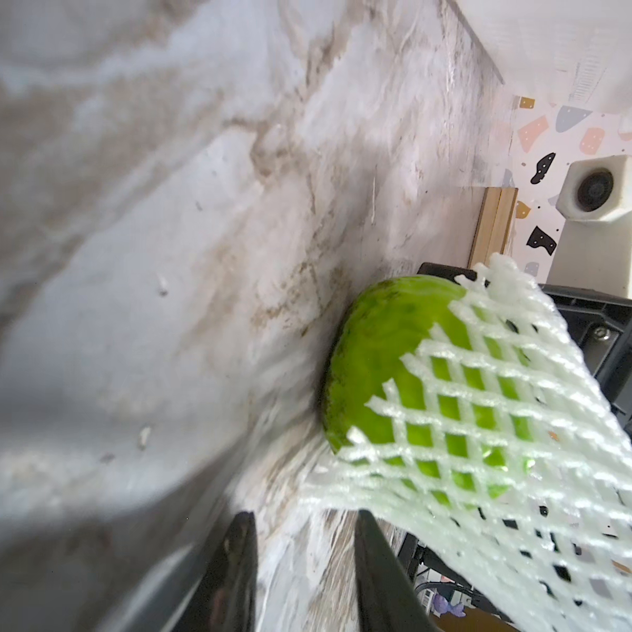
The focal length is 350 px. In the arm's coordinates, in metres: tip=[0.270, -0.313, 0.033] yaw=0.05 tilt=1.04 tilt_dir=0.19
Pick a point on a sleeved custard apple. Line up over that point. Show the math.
Sleeved custard apple: pixel (389, 350)
Going straight down, the gripper lands at: (254, 500)
Error right in the picture ≈ 0.030 m
Error up in the picture ≈ 0.040 m
Picture right, in the arm's axes = (cos(yaw), sin(yaw)) = (cos(0.05), sin(0.05)) = (0.999, 0.050)
Picture up, in the arm's axes = (-sin(yaw), cos(yaw)) = (-0.050, 0.999)
Move = error right · picture right + error up · picture up = 0.030 · (0.999, 0.050) + 0.040 · (-0.050, 0.999) = (0.028, 0.041) m
New position = tip + move = (0.270, -0.313) + (0.028, 0.041) = (0.298, -0.272) m
Distance to move = √(0.028² + 0.041²) = 0.050 m
Lined up before the move (within 0.02 m)? 0.050 ≥ 0.02, so no
